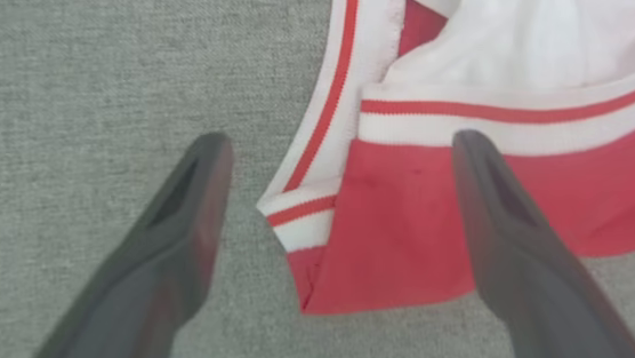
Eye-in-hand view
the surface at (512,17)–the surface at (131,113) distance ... 11 centimetres.
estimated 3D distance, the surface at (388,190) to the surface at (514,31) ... 6 centimetres.
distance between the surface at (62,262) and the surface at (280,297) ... 6 centimetres.
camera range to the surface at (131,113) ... 16 centimetres.
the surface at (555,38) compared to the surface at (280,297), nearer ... The surface at (555,38).
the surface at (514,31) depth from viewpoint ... 14 centimetres.
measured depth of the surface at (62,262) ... 16 centimetres.
